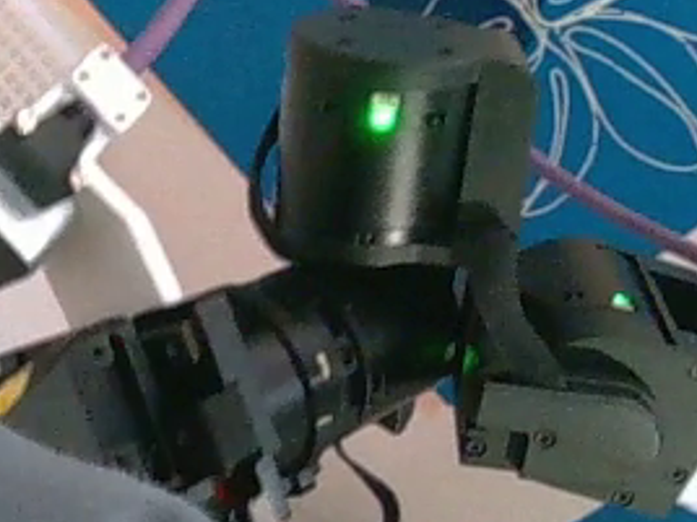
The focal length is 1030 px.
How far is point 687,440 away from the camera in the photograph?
0.981 feet

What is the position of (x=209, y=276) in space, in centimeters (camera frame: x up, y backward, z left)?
(-1.2, -75.1, 10.4)

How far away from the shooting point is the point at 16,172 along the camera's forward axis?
25.1 cm

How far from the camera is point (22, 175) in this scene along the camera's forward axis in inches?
9.90

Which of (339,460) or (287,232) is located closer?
(287,232)

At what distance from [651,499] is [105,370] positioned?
16.6cm

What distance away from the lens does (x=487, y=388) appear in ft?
0.93

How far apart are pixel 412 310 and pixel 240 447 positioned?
0.287 feet

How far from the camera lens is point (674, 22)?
2.132 ft

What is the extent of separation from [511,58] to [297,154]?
0.205 feet

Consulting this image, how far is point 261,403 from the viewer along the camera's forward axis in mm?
238

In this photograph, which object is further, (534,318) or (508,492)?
(508,492)

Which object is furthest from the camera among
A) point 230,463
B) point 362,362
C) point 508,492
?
point 508,492

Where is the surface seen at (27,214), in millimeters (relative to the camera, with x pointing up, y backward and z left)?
(12, -255, 82)

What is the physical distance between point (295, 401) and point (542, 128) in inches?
17.72

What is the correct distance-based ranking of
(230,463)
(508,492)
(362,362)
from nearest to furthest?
(230,463), (362,362), (508,492)

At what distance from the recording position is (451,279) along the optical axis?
1.015ft

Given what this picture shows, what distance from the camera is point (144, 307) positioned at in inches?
10.91

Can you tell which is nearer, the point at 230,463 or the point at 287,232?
the point at 230,463

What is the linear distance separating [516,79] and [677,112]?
1.365 feet

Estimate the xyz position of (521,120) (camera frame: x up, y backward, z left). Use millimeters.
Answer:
(37, -284, -45)

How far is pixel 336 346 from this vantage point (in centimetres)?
28.4
